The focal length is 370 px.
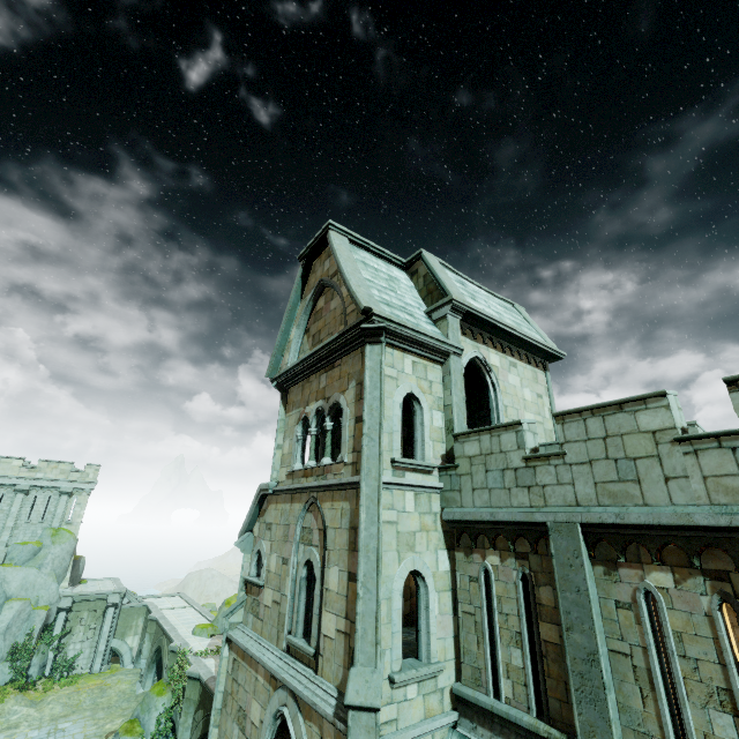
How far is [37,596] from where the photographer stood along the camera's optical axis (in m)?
30.1

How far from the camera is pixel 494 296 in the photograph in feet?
53.4

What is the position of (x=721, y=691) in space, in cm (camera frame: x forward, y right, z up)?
(519, 494, -452)

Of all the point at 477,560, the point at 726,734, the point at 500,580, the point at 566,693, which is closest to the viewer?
the point at 726,734

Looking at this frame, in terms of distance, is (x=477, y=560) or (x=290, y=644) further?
(x=290, y=644)

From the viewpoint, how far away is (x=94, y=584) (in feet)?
121

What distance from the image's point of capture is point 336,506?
31.5ft

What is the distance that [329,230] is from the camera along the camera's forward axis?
12.8 meters

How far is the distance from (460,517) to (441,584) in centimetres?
169

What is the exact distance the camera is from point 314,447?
1160 centimetres

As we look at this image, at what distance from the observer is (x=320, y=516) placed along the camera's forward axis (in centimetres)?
1026

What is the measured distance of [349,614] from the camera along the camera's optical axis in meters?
8.15

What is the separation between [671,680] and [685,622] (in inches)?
145

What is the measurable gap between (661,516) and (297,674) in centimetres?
866

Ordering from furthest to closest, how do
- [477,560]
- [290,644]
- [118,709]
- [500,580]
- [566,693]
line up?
[118,709] → [290,644] → [477,560] → [500,580] → [566,693]

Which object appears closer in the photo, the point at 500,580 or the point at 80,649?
the point at 500,580

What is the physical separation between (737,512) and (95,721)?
1468 inches

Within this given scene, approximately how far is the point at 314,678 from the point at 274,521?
15.7 feet

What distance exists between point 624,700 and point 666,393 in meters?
5.07

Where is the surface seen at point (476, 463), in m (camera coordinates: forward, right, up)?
(9.16, 2.65, -2.33)

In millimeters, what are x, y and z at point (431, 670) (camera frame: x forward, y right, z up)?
(7980, 1334, -6497)

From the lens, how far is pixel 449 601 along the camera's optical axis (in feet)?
29.7

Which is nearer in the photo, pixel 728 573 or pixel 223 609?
pixel 728 573
